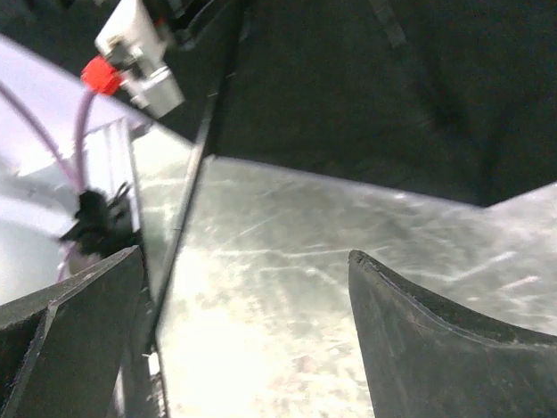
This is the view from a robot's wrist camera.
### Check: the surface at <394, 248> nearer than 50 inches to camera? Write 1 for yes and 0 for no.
1

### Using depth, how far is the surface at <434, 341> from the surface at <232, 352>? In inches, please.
21.1 inches

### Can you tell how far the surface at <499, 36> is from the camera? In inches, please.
15.2 inches

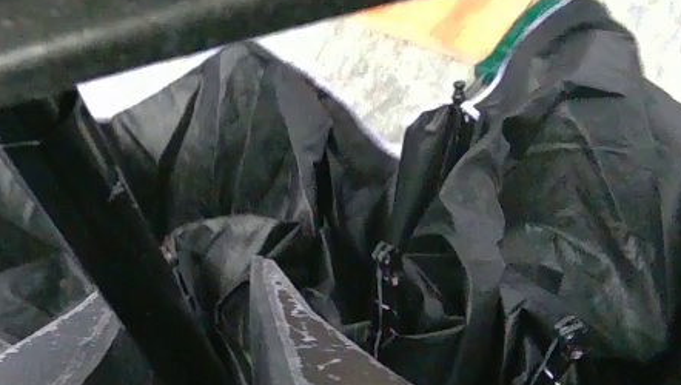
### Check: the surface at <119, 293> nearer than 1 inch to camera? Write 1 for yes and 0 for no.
0

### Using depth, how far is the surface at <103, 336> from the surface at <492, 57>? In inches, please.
18.5 inches

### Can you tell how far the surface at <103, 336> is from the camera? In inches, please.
3.6 inches

